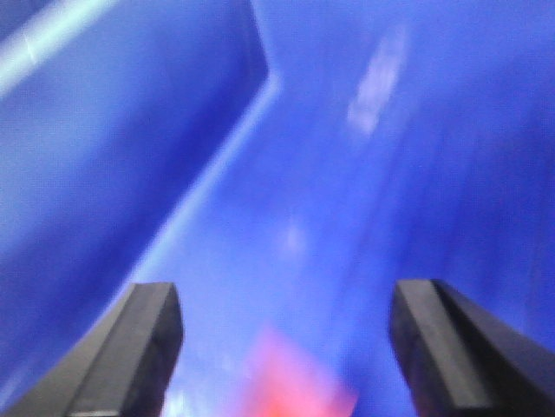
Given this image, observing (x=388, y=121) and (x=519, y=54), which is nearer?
(x=519, y=54)

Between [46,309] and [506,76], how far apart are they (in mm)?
409

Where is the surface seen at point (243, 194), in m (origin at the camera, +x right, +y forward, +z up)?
(-0.031, 0.403, -0.001)

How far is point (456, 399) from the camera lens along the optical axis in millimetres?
75

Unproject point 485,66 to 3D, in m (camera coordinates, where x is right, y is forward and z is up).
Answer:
(0.171, 0.352, 0.104)

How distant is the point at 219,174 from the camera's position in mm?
417

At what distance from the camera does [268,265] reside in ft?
1.168

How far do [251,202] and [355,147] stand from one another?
12.0 centimetres

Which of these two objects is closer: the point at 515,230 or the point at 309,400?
the point at 309,400

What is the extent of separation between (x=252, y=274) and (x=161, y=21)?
0.206 metres

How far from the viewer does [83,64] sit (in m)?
0.267

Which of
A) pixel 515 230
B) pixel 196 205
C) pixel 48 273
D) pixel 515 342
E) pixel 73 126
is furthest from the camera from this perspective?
pixel 196 205

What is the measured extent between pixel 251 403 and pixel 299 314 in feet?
0.232

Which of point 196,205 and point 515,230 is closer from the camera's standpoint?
point 515,230

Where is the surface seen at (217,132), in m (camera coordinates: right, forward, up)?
(-0.058, 0.422, 0.060)

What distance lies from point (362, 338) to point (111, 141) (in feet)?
0.757

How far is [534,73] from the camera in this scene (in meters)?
0.340

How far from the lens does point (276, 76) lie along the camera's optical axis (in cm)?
45.5

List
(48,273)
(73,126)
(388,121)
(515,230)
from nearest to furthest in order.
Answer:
(73,126), (48,273), (515,230), (388,121)

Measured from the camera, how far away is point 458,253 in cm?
34.7

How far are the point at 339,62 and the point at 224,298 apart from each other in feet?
0.794

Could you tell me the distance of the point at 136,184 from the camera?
1.125 ft

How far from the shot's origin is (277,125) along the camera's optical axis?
1.494 ft
